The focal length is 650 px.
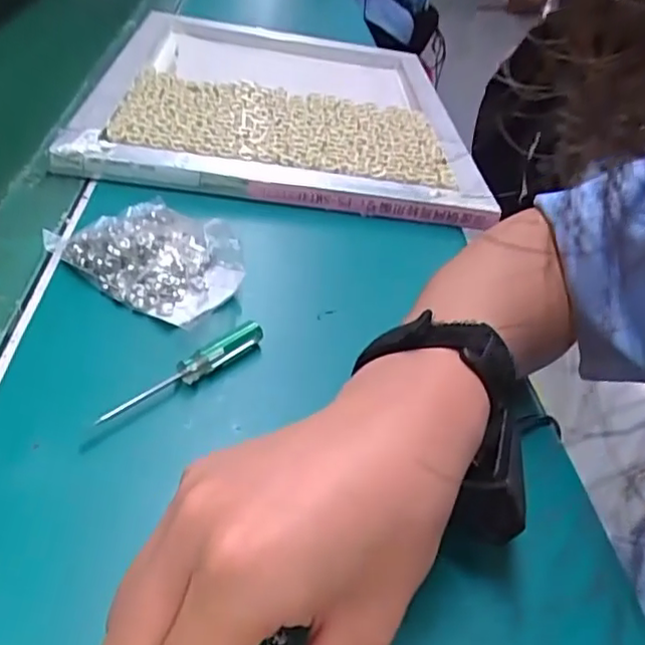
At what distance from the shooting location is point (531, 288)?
0.36 metres

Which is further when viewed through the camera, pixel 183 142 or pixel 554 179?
pixel 554 179

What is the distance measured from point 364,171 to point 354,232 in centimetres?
5.8

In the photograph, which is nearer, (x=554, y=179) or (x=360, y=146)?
(x=360, y=146)

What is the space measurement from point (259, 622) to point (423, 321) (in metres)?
0.14

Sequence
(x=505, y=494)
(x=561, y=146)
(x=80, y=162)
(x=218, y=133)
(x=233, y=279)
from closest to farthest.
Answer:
(x=505, y=494) < (x=233, y=279) < (x=80, y=162) < (x=218, y=133) < (x=561, y=146)

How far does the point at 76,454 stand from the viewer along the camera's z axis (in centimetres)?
31.2

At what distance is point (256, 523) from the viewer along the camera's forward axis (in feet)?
0.61

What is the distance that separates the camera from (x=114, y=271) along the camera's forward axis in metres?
0.41

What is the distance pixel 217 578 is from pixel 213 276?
26.5 cm

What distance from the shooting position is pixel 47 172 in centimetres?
49.8

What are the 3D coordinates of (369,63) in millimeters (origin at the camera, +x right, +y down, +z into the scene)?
(61, -339, 849)

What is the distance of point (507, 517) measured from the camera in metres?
0.27

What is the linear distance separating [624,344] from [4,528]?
32.3 centimetres

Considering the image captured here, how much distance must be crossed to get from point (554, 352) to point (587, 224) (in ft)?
0.25

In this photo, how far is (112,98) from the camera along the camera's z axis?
0.60 meters

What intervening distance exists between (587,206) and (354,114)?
0.35 meters

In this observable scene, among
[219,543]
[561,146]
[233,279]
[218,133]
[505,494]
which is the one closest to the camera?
[219,543]

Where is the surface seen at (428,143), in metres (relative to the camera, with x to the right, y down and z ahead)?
(0.101, -0.171, 0.616)

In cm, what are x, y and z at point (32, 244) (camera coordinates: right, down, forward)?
(-19.1, -5.1, 42.6)

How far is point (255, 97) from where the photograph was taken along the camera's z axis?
2.095 feet

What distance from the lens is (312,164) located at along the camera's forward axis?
548mm

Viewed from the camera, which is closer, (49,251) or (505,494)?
(505,494)
